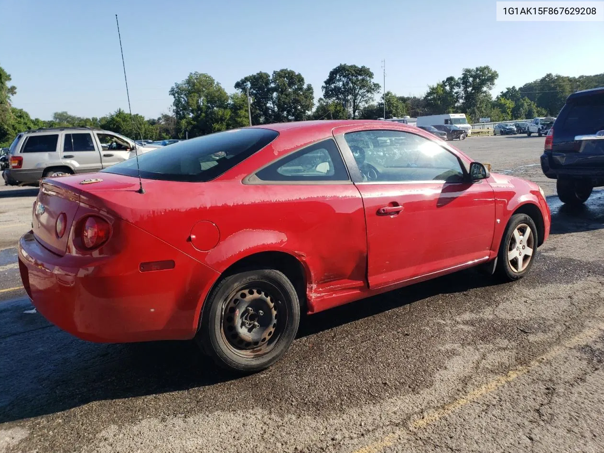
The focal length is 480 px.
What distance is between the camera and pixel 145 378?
9.83 ft

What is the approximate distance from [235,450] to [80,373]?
1.35m

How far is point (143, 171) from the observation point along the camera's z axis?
127 inches

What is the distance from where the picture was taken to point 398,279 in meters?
3.67

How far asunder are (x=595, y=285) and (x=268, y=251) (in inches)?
133

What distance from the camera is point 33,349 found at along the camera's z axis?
3.45 meters

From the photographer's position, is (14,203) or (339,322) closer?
(339,322)

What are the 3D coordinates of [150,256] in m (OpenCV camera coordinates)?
(-0.81, 0.16, 2.57)

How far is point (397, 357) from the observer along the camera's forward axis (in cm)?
320

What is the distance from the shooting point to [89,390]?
2860mm

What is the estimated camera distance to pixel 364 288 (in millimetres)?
3481

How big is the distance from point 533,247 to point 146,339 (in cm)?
387

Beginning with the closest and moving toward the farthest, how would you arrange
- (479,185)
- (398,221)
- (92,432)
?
1. (92,432)
2. (398,221)
3. (479,185)

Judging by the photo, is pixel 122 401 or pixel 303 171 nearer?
pixel 122 401

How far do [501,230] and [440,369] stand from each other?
6.26 feet

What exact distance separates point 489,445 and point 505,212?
2.61m

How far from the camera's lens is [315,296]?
3.25 m

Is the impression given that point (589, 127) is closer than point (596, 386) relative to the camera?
No

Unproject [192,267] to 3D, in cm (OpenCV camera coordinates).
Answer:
(-61, 23, 267)

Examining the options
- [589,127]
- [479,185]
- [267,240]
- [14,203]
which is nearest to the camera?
[267,240]

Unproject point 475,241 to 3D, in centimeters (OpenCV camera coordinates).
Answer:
(151, 13, 417)

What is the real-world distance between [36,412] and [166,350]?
3.02 feet

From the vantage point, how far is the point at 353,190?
337cm
